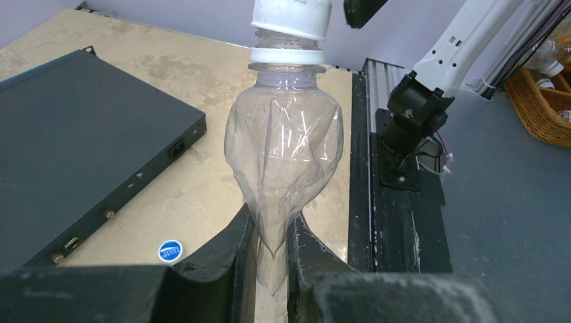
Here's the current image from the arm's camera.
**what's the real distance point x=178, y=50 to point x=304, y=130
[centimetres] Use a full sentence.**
The Euclidean distance from point x=178, y=50 to point x=304, y=130 measures 64.4 cm.

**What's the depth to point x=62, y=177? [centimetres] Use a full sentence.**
In this image, the depth of point x=62, y=177 is roughly 36.5 cm.

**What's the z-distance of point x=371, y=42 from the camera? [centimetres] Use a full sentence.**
From the lens, point x=371, y=42 is about 71.0 cm away.

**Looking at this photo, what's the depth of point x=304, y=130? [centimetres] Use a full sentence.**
The camera is separated from point x=304, y=130 by 11.2 cm.

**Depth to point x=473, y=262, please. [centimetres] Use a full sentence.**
Point x=473, y=262 is at a depth of 42.4 cm.

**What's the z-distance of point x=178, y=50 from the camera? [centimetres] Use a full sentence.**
Looking through the camera, point x=178, y=50 is about 65.2 cm away.

